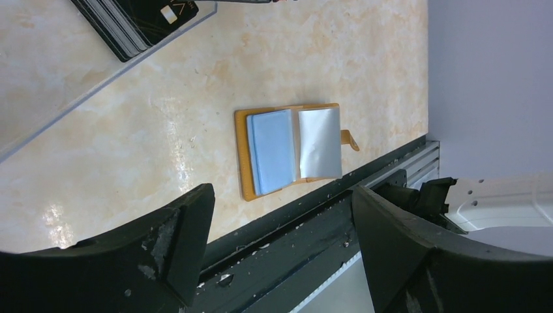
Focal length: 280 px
**Report the depth value at the point at [412, 121].
A: 91 inches
B: 25 inches
C: 47 inches
D: 13 inches**
B

**Which one is less deep in the scene, the point at [270, 131] or the point at [299, 287]?
A: the point at [299, 287]
B: the point at [270, 131]**
B

**Hey, which is nearer the camera, the point at [255, 99] or the point at [143, 178]?
A: the point at [143, 178]
B: the point at [255, 99]**
A

**Depth to the point at [3, 161], please.
A: 14 inches
B: 4 inches
C: 7 inches**
C

**What is the depth value of the point at [73, 201]?
A: 9 inches
B: 20 inches
C: 13 inches**
A

**How far from the point at [143, 178] is the point at [255, 99]?
A: 6 inches
B: 12 inches
C: 24 inches
D: 3 inches**
A

**Please determine how far apart the point at [270, 131] and the point at [299, 287] are.
A: 9 inches
B: 18 inches**
A

